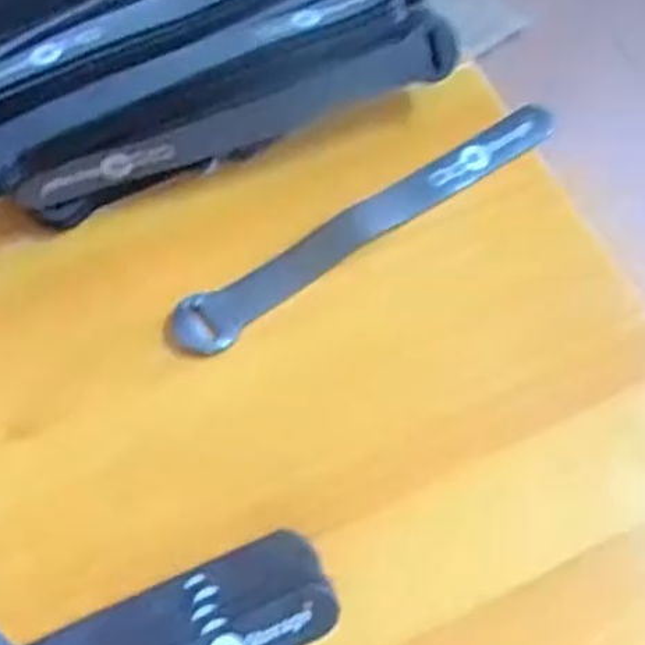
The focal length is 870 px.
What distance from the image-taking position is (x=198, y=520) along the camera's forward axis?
1.131 ft

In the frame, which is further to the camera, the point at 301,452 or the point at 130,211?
the point at 130,211

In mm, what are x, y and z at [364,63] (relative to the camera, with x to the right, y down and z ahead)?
(18, -114, 384)

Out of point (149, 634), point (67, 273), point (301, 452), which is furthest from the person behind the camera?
point (67, 273)

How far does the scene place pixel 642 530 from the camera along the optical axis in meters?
0.33

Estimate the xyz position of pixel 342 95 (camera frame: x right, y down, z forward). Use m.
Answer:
(0.009, -0.102, 0.390)

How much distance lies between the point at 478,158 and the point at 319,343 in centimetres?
11.9

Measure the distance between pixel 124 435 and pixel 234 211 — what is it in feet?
0.38

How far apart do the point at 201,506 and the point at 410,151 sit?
191 millimetres

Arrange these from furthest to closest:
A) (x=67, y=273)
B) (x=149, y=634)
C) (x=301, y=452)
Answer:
1. (x=67, y=273)
2. (x=301, y=452)
3. (x=149, y=634)

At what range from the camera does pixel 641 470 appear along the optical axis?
0.34 meters

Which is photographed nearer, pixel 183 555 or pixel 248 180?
pixel 183 555

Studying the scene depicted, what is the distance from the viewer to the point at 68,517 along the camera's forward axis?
0.34 metres

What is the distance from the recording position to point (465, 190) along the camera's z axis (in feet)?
1.29

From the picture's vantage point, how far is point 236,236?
1.306ft

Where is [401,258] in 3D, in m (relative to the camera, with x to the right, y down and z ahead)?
(0.034, -0.028, 0.379)

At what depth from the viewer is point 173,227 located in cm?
39.7

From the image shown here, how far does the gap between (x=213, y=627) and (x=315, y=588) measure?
0.04 m

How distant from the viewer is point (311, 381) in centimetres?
36.0

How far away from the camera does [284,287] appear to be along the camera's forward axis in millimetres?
377

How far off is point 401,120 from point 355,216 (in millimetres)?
62

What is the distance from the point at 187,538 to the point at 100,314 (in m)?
0.10

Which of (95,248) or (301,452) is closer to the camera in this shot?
(301,452)
